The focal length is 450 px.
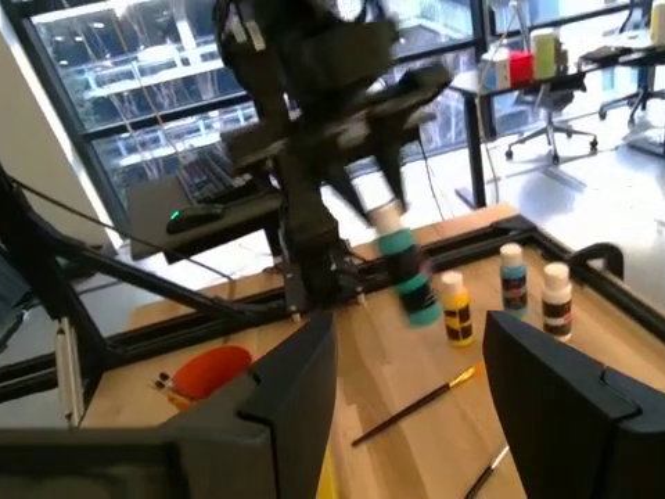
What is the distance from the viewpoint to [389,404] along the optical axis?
519 millimetres

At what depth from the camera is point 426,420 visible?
48.3cm

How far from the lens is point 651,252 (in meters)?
2.00

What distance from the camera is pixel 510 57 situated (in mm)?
2178

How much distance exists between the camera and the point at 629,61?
2.27 m

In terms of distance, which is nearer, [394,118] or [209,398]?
[209,398]

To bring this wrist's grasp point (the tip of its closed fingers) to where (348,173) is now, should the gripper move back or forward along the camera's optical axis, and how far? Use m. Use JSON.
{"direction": "forward", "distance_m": 0.226}

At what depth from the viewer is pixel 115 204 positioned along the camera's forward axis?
12.068 ft

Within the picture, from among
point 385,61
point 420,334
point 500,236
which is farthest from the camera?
point 500,236

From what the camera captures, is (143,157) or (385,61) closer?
(385,61)

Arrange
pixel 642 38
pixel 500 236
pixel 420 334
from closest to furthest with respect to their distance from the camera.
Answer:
1. pixel 420 334
2. pixel 500 236
3. pixel 642 38

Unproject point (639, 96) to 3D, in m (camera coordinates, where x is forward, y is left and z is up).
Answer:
(3.377, -2.482, 1.242)

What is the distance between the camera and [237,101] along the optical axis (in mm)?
3542

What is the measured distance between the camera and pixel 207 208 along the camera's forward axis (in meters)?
1.06

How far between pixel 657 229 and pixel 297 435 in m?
2.68

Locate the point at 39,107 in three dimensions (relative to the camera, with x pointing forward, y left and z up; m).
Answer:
(3.148, 1.941, 0.946)

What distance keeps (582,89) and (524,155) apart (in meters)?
0.63

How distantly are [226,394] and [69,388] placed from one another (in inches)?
27.56

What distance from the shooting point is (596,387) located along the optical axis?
0.06 meters

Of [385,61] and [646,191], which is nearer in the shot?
[385,61]

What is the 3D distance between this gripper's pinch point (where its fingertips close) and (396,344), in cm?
51.9

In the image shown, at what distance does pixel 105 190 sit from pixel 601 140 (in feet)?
12.77

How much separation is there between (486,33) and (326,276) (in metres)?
3.34

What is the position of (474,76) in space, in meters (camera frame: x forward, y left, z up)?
(2.527, -0.826, 1.002)

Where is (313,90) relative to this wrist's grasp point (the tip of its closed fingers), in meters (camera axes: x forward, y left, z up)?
(0.200, 0.033, 0.127)

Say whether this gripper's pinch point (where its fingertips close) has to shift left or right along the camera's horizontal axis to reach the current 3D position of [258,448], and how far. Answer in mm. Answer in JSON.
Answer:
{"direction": "left", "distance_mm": 29}

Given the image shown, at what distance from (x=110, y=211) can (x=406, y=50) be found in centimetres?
264.3
